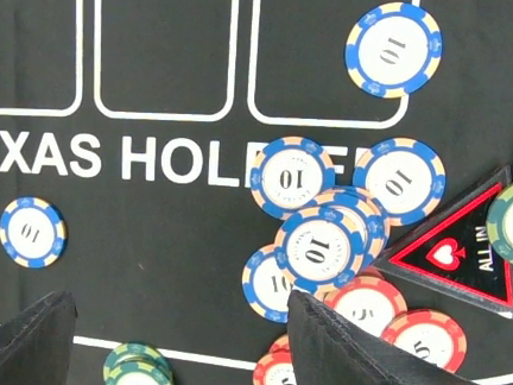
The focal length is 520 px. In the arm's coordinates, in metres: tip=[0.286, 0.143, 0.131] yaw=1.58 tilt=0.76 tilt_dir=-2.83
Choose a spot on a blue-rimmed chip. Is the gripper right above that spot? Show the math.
Blue-rimmed chip: at (31, 223)
Going straight down, the gripper lands at: (242, 271)
Offset right in the image ≈ -0.116 m
Offset up in the image ≈ 0.022 m
Image right, in the arm's axes = (cos(yaw), sin(yaw)) = (cos(1.58), sin(1.58)) = (-0.009, 1.000)
Image up, in the arm's axes = (-sin(yaw), cos(yaw)) = (-1.000, -0.009)
Move = offset right × image right + offset up × image up = -0.116 × (-0.009, 1.000) + 0.022 × (-1.000, -0.009) = (-0.021, -0.116) m
Target = tip + move = (0.286, 0.143) + (-0.021, -0.116) = (0.265, 0.027) m
Length of the move = √((-0.021)² + (-0.116)²) = 0.118 m
Lined up (within 0.02 m)? 0.118 ≥ 0.02, so no
